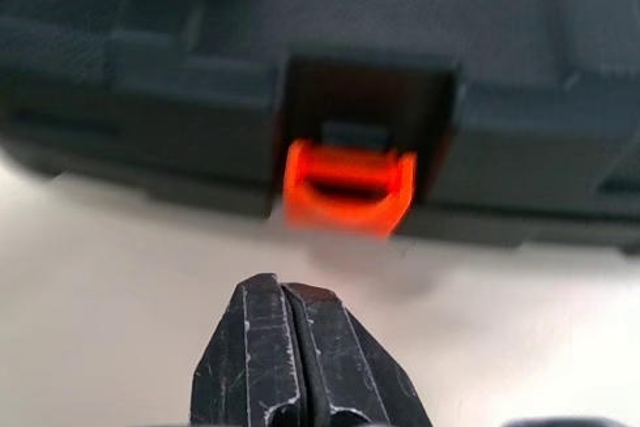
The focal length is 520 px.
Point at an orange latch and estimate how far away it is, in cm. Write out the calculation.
Position in the image: (350, 189)
Opposite edges: (285, 181), (412, 197)
Size in pixels = √((412 − 285)² + (197 − 181)²) = 128 px
Actual size ≈ 2.9 cm
Distance = focal length × actual size ÷ size in pixels = 520 × 2.9 ÷ 128 = 11.8 cm
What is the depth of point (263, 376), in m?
0.069
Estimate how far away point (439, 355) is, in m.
0.146
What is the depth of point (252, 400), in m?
0.066
